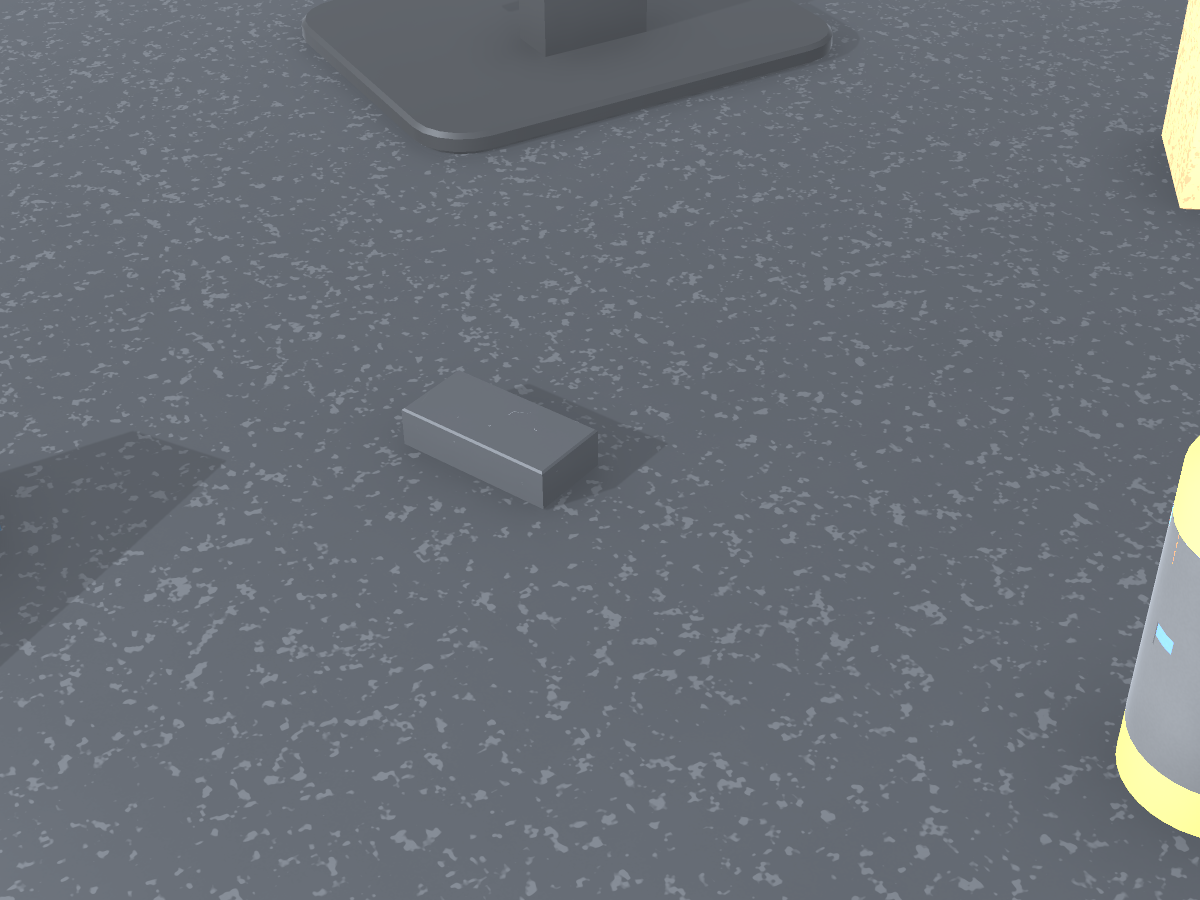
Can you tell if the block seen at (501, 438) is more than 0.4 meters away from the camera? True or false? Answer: True
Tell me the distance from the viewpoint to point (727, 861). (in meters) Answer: Point (727, 861) is at a depth of 0.456 meters.
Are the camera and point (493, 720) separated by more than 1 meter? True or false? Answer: False
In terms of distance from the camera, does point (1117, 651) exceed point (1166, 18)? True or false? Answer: False
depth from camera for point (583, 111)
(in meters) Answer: The camera sees point (583, 111) at a depth of 0.785 meters.
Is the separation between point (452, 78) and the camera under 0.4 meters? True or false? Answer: False
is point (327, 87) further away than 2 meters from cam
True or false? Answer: False
